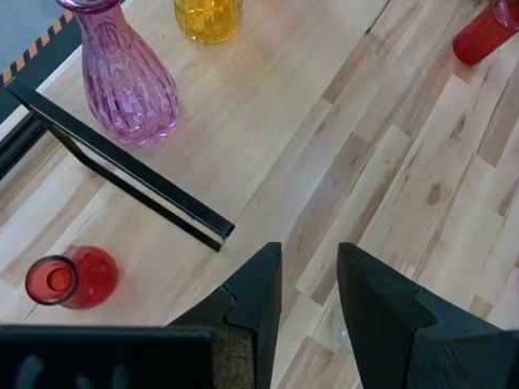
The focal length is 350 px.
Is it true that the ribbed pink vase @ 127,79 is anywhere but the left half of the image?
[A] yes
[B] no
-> [B]
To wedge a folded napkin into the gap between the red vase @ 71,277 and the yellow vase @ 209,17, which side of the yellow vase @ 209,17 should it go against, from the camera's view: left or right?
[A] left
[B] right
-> [A]
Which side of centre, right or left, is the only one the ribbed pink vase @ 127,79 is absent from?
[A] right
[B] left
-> [A]
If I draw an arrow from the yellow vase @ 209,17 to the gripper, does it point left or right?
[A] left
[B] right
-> [B]
